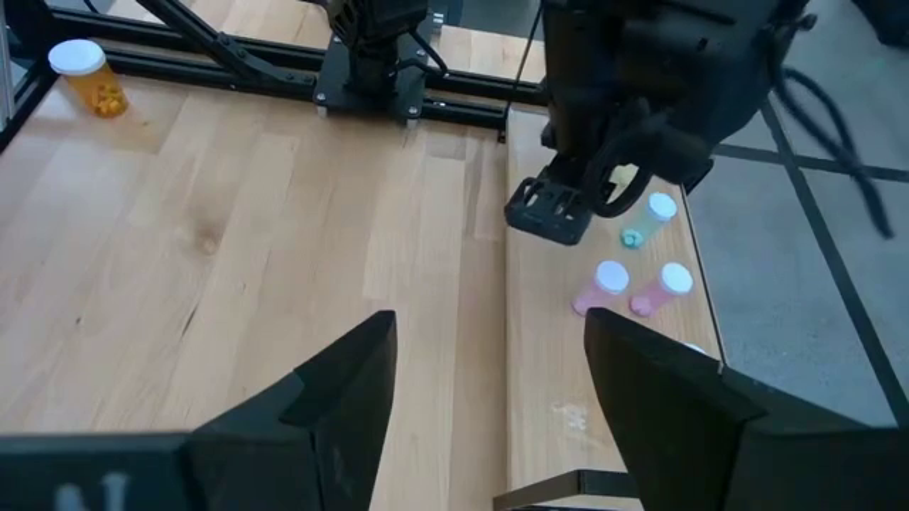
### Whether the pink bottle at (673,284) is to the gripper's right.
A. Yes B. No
A

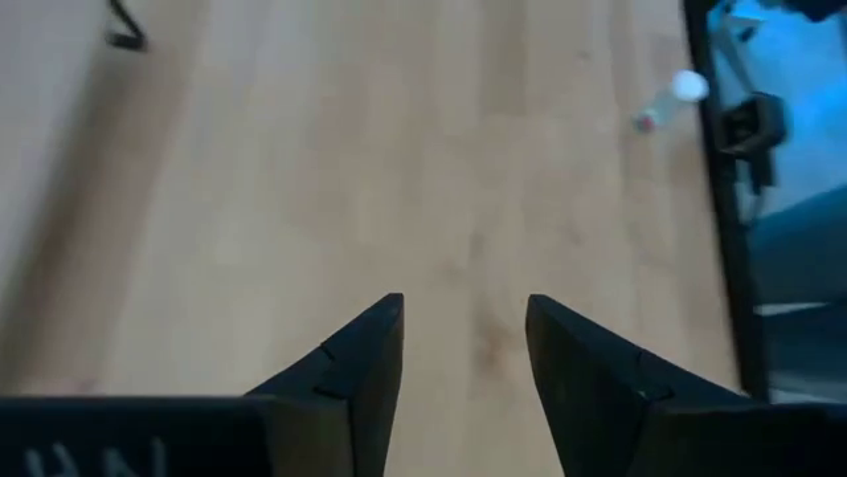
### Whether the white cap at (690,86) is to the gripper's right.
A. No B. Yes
B

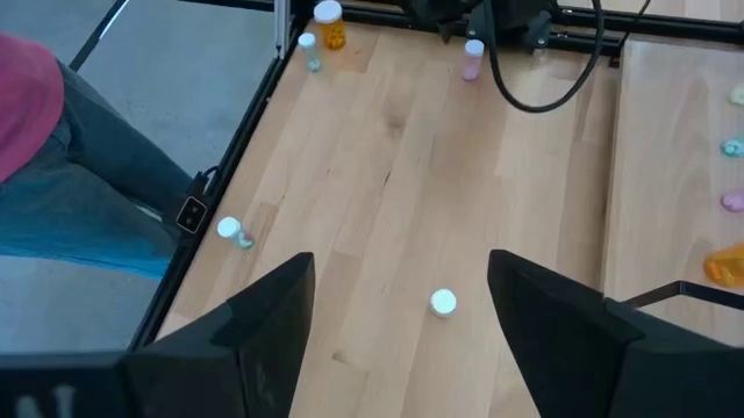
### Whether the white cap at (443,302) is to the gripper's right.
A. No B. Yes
B

